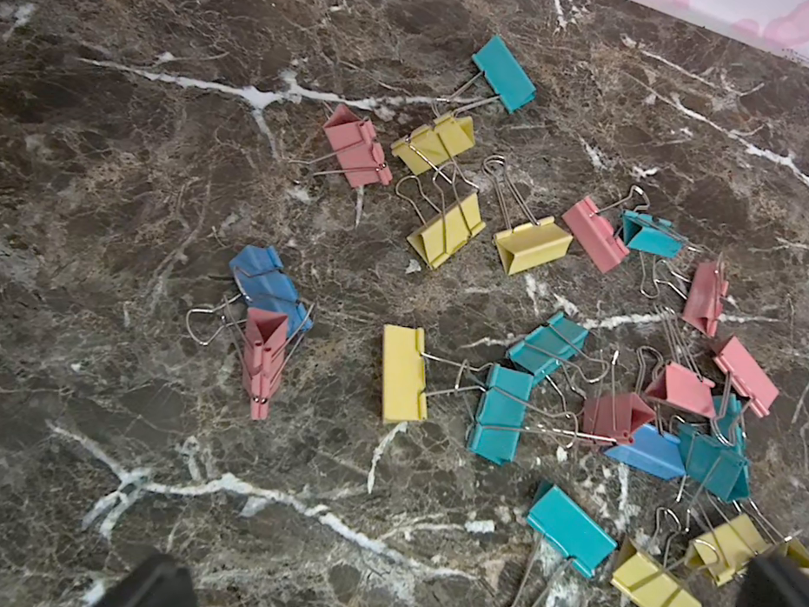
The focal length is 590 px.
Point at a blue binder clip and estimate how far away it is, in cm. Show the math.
Location: (557, 517)
Opposite edges: (537, 499), (604, 563)
Apparent size = √((604 - 537)² + (563 - 499)²) = 93 px
Physical size ≈ 5.3 cm
Depth = focal length × physical size / apparent size = 590 × 5.3 / 93 = 33.6 cm
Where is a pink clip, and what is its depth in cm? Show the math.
Location: (592, 230)
Opposite edges: (573, 206), (619, 264)
Apparent size = √((619 - 573)² + (264 - 206)²) = 74 px
Physical size ≈ 5.1 cm
Depth = focal length × physical size / apparent size = 590 × 5.1 / 74 = 40.7 cm
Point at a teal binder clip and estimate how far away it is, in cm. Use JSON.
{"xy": [551, 347], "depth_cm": 38.1}
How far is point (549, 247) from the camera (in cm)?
40.4
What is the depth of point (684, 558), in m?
0.381
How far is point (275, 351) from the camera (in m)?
0.293
